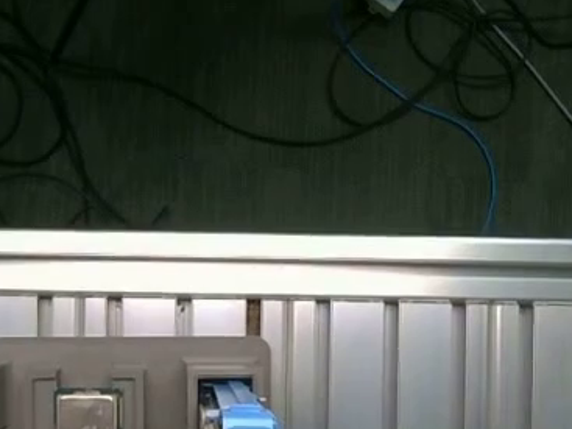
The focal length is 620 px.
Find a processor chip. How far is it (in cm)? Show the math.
Location: (86, 415)
Edge pixels: (55, 423), (119, 423)
Size in pixels = 119 - 55 = 64 px
Real size ≈ 3.4 cm
Depth = focal length · real size / size in pixels = 620 · 3.4 / 64 = 32.9 cm
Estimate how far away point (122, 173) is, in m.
1.159
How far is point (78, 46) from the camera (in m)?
1.162
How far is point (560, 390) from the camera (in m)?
0.354
